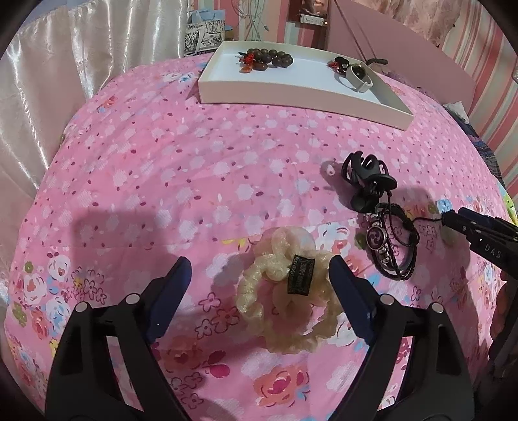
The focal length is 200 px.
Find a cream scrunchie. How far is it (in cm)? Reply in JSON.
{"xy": [274, 253], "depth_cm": 13.0}
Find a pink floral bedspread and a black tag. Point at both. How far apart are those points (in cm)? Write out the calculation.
Pink floral bedspread: pixel (155, 176), depth ≈ 17.4 cm
Black tag: pixel (301, 271), depth ≈ 12.4 cm
Gap in the image plane ≈ 14.6 cm
Depth gap = 17.4 - 12.4 = 5.0 cm
Total distance = sqrt(gap in the image plane^2 + depth gap^2) = sqrt(14.6^2 + 5.0^2) = 15.4 cm
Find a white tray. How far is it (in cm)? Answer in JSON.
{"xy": [317, 89], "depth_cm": 21.5}
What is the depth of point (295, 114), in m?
0.24
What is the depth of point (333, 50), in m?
0.89
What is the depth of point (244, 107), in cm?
23.8
